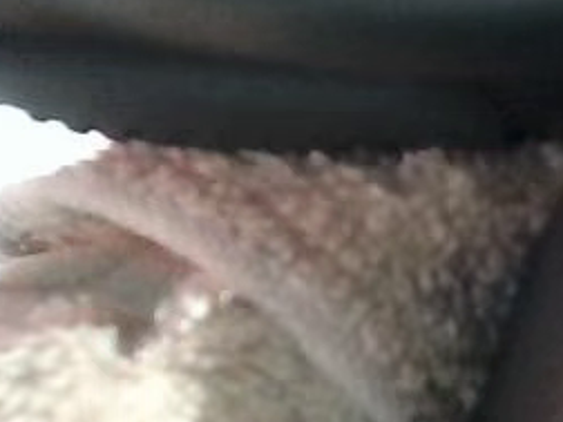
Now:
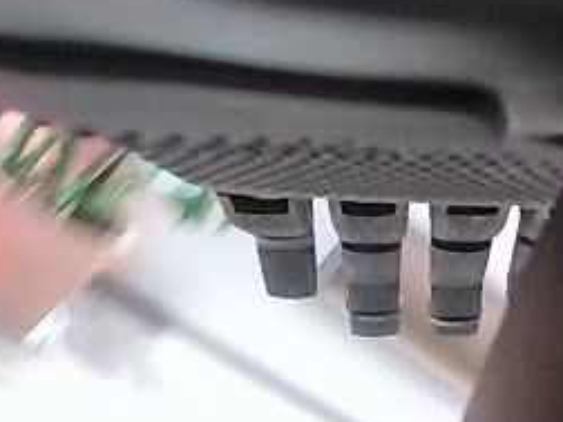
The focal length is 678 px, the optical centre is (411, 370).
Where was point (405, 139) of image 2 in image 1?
moved
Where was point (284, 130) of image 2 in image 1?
moved
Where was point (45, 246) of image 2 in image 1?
out of view
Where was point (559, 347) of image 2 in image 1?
on the gripper
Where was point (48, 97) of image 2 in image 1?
on the gripper
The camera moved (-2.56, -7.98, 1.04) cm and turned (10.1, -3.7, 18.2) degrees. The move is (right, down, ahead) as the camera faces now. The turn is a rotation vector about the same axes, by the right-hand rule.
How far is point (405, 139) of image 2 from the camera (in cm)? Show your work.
Same point in image 1: it moved, so can't triangulate
Depth by eye ≈ 6.4 cm
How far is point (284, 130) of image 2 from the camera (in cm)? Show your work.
Same point in image 1: it moved, so can't triangulate
Depth by eye ≈ 6.4 cm
